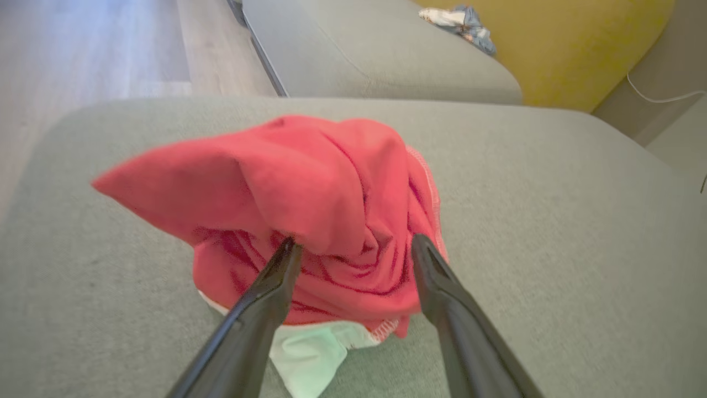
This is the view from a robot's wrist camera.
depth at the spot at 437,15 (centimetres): 82.6
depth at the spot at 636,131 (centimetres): 82.6
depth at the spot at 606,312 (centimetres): 25.0
